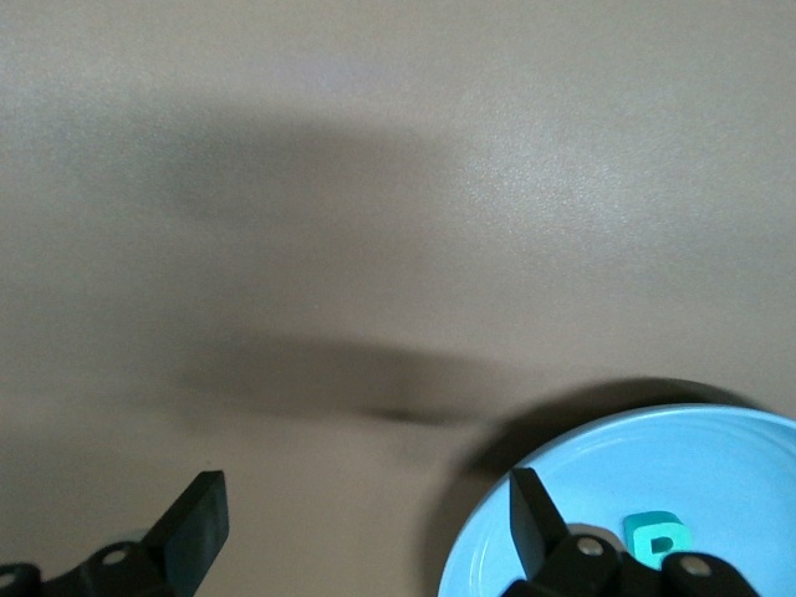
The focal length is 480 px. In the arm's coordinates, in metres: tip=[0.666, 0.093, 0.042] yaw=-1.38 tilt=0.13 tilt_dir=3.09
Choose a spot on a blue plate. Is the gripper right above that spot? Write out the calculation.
Blue plate: at (734, 472)
Where the gripper would land: (377, 414)
Offset right in the picture ≈ 0.156 m
Offset up in the picture ≈ -0.027 m
Picture right, in the arm's axes = (cos(yaw), sin(yaw)) = (cos(-1.38), sin(-1.38)) = (0.190, -0.982)
Picture up, in the arm's axes = (-sin(yaw), cos(yaw)) = (0.982, 0.190)
Move = offset right · picture right + offset up · picture up = 0.156 · (0.190, -0.982) + (-0.027) · (0.982, 0.190) = (0.003, -0.158) m
New position = tip + move = (0.666, 0.093) + (0.003, -0.158) = (0.669, -0.065) m
Distance to move = √(0.003² + (-0.158)²) = 0.158 m
Lined up (within 0.02 m)? 0.158 ≥ 0.02, so no
